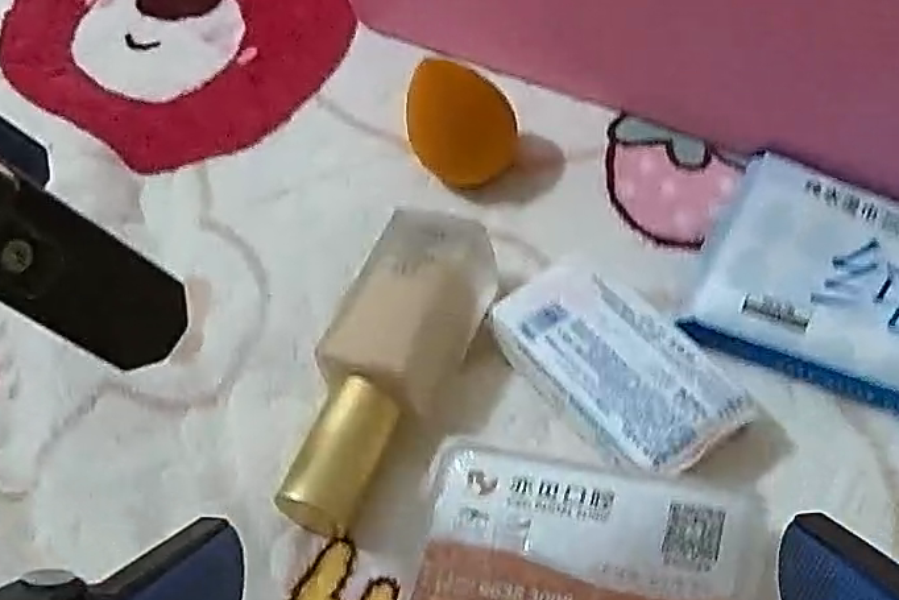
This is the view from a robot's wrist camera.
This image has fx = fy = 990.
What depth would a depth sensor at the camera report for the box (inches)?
12.1
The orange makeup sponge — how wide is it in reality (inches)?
1.6
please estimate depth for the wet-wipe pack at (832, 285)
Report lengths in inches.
12.2
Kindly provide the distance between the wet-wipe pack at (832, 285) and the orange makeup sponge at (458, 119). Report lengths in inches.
5.7
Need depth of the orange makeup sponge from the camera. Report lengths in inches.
13.8
